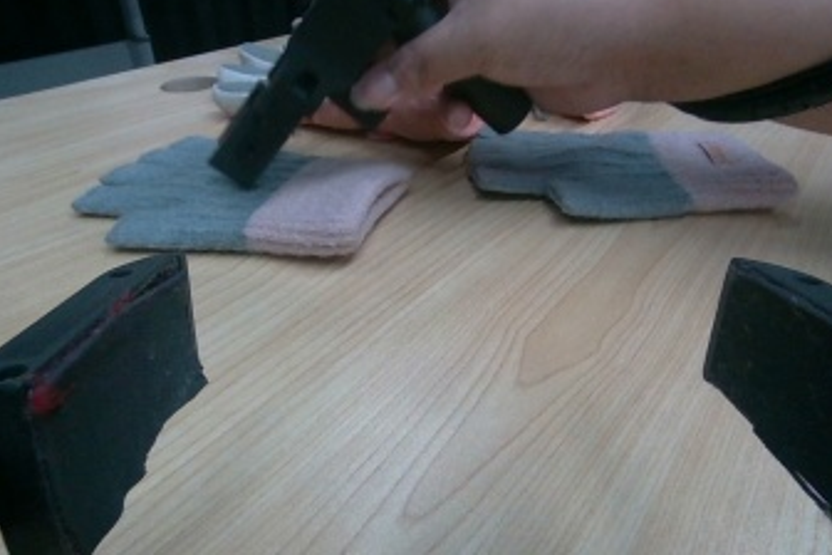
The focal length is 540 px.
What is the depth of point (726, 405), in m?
0.167
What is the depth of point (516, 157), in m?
0.306
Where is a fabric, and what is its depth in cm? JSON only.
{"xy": [310, 211], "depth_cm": 24.0}
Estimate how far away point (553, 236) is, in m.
0.250
